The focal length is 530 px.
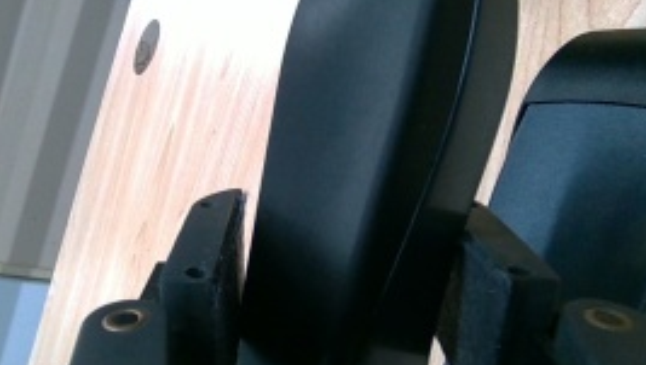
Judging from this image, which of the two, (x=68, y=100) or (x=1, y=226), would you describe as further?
(x=68, y=100)

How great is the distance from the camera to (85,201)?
1.576ft

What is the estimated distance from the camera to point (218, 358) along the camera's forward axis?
0.07 meters

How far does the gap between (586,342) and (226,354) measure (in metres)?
0.05

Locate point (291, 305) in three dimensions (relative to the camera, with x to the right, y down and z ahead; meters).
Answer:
(-0.004, 0.017, 0.071)

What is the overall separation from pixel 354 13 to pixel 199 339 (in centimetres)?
4.9

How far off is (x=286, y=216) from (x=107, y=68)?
1.53 metres

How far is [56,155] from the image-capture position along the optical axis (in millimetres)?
1377

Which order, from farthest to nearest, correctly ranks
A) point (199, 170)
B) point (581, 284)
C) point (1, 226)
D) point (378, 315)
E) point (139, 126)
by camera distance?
1. point (1, 226)
2. point (139, 126)
3. point (199, 170)
4. point (581, 284)
5. point (378, 315)

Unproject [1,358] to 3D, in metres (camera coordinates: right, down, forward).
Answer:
(-0.838, 0.460, 1.277)

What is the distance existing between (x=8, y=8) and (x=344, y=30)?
1.49 meters

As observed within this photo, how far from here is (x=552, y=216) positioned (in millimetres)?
142

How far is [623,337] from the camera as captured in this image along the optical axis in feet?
0.22

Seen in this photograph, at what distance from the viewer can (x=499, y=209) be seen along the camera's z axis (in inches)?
6.07

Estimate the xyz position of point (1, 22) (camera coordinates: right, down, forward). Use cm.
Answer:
(-80.2, -39.8, 125.2)

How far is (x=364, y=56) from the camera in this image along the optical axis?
67mm

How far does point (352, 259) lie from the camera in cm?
6.5

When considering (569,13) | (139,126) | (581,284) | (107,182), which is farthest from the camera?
(107,182)

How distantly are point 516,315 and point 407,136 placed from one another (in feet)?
0.10

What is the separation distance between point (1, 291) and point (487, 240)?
58.58 inches

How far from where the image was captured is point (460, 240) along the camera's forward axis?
8.3 centimetres

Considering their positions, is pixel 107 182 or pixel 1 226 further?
pixel 1 226

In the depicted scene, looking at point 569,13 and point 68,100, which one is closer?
point 569,13
